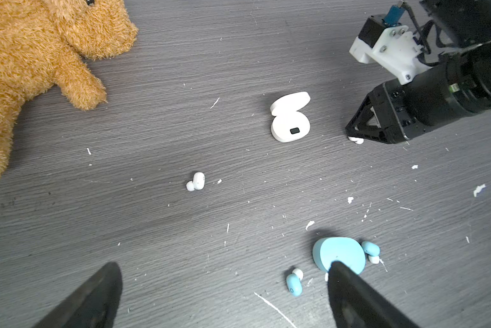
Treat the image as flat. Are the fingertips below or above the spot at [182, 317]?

Above.

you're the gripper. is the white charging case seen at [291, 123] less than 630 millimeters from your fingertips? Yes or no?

Yes.

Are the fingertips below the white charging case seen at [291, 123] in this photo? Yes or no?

Yes.

